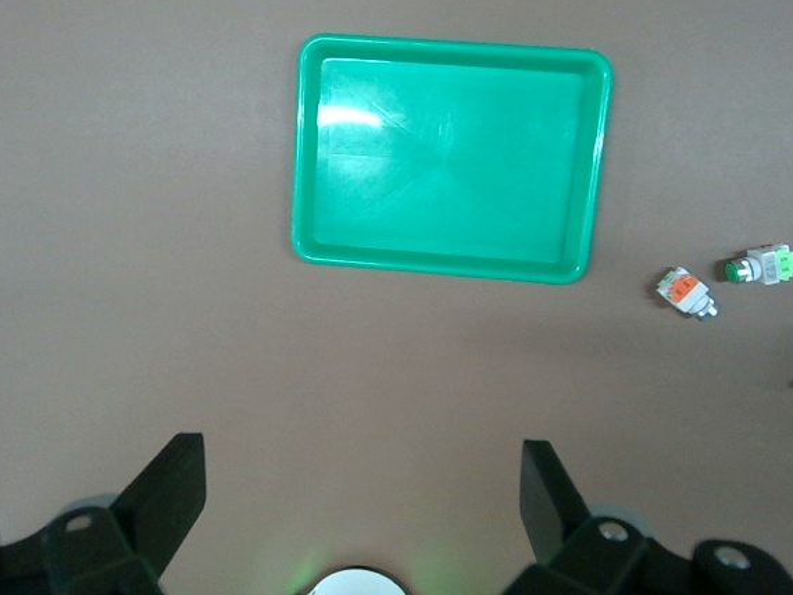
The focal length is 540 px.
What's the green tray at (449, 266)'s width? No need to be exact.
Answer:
0.34 m
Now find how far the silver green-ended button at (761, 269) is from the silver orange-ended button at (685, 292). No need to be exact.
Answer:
0.08 m
